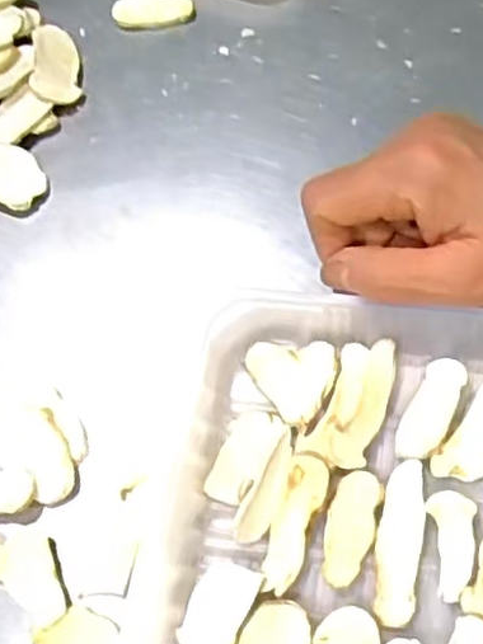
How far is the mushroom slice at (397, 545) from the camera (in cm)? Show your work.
Opposite edges: (409, 459), (388, 628)
Actual span ≈ 5.9 cm
Apparent span = sqrt((409 - 388)^2 + (628 - 459)^2) = 170 px
Focal length ≈ 800 px
Depth = focal length * actual span / apparent span = 800 * 5.9 / 170 = 27.8 cm
